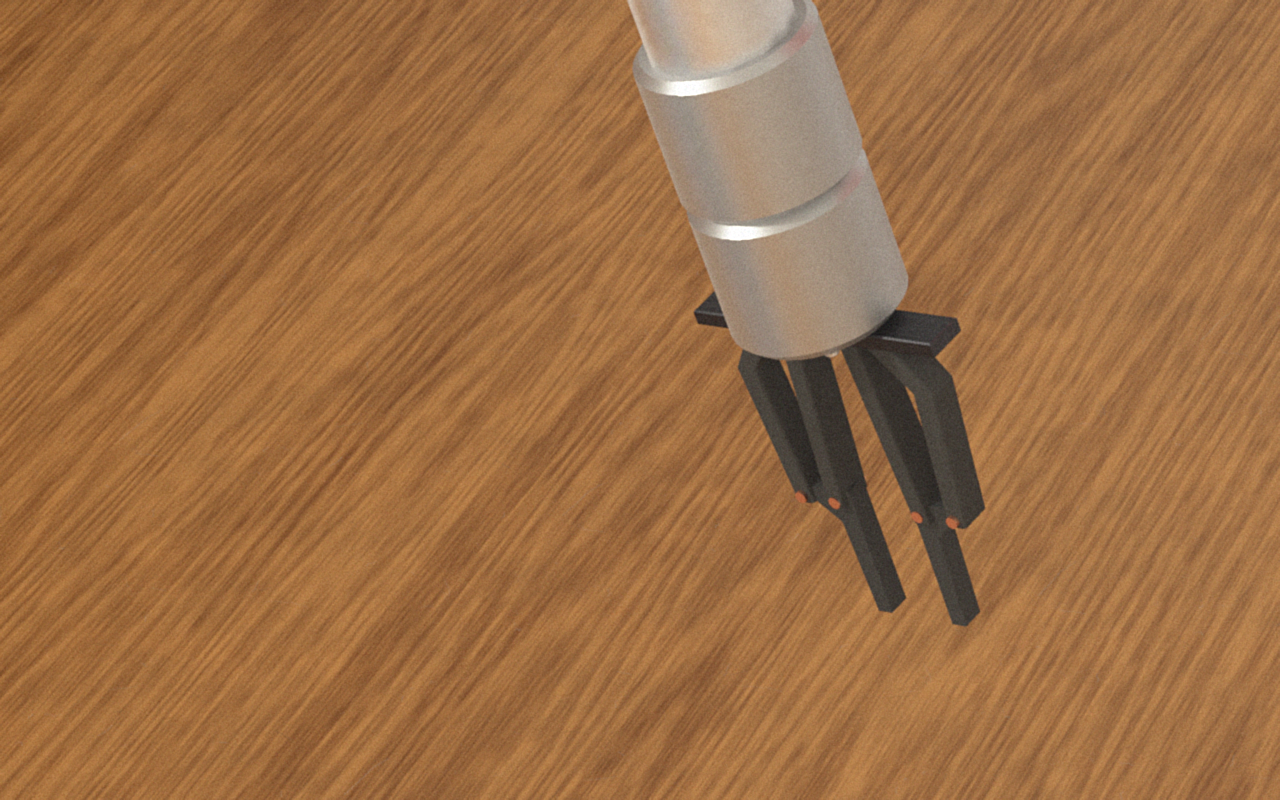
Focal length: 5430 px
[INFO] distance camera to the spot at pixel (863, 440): 3.47 metres.
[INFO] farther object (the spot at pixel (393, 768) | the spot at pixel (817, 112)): The spot at pixel (393, 768).
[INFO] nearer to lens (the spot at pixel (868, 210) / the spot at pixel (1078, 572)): The spot at pixel (868, 210).
